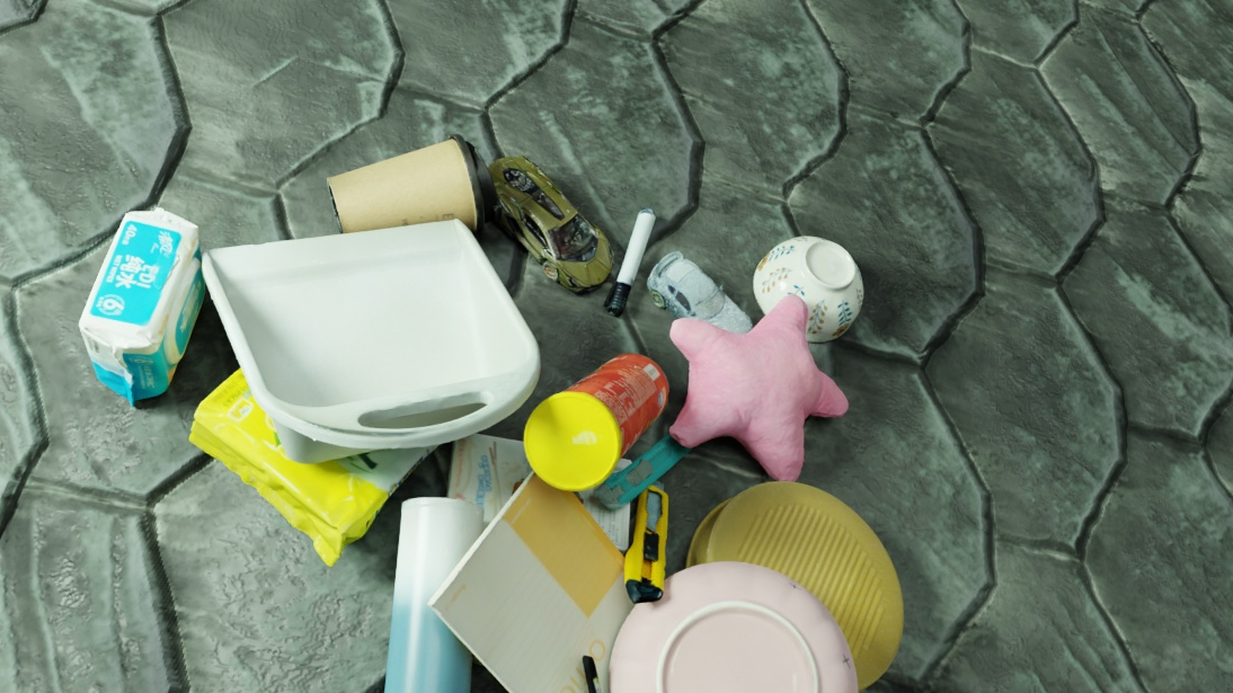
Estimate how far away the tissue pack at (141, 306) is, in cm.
82.2
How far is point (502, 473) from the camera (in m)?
0.86
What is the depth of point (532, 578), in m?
0.78
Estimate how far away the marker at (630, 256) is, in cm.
101.4
